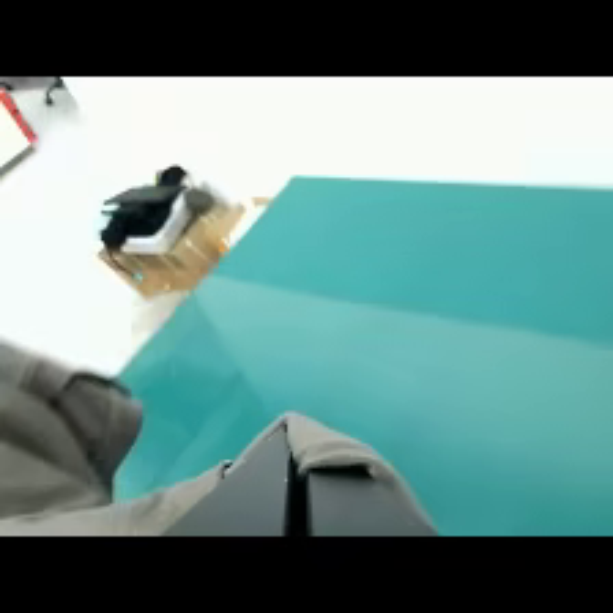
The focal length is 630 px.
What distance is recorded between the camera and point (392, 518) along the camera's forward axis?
13.2 centimetres

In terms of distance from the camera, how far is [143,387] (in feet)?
3.078
